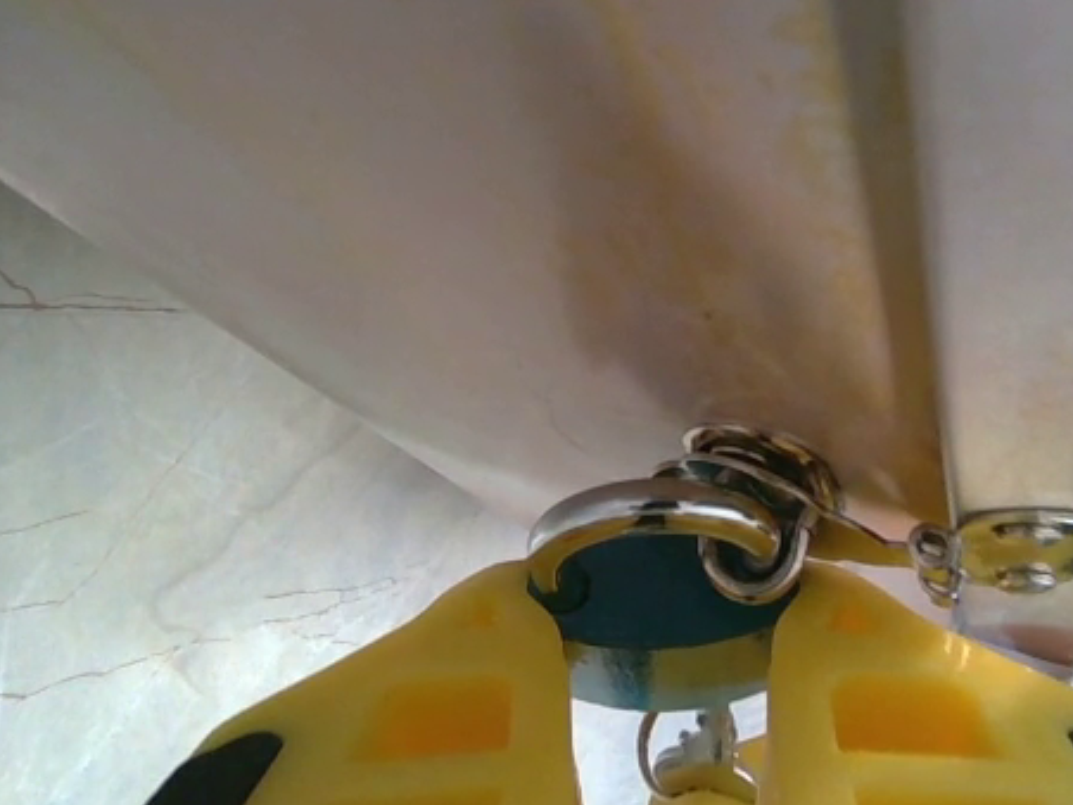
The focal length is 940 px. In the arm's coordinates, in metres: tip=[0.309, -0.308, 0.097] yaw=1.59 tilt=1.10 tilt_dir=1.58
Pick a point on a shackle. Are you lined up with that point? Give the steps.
Shackle: at (608, 514)
Spot straight below the gripper: (158, 429)
Error right in the picture: about -0.010 m, ignoring height (the point only appears right of the landing spot because of the viewpoint)
Error up in the picture: about 0.022 m, ignoring height (the point only appears below the landing spot because of the viewpoint)
Picture right, in the arm's axes = (cos(yaw), sin(yaw)) = (cos(1.59), sin(1.59)) = (-0.019, 1.000)
Picture up, in the arm's axes = (-sin(yaw), cos(yaw)) = (-1.000, -0.019)
Move = error right * picture right + error up * picture up = -0.010 * (-0.019, 1.000) + 0.022 * (-1.000, -0.019) = (-0.022, -0.010) m
New position = tip + move = (0.309, -0.308) + (-0.022, -0.010) = (0.287, -0.318) m
Length of the move = sqrt((-0.022)^2 + (-0.010)^2) = 0.024 m
Lined up (within 0.02 m)? 0.024 >= 0.02, so no
